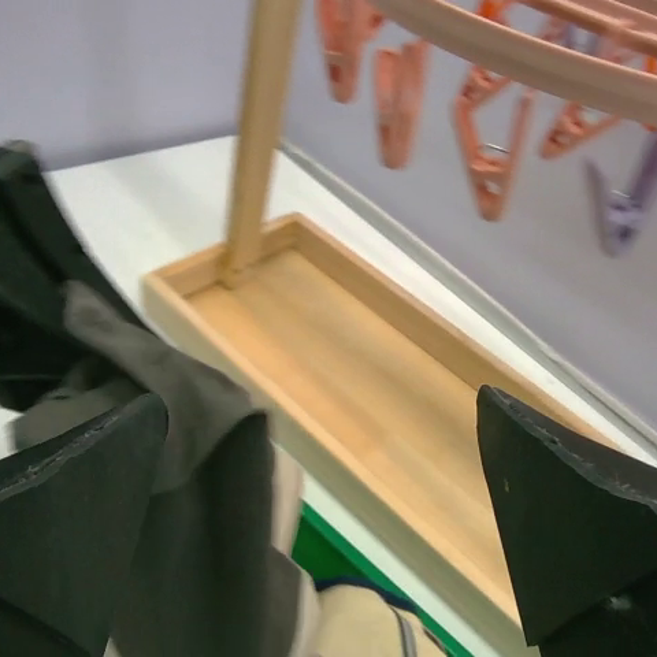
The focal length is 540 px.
1. how far ahead along the gripper direction is the green tray near [325, 553]
A. 9.6 centimetres
B. 5.7 centimetres
C. 1.9 centimetres
D. 3.3 centimetres
B
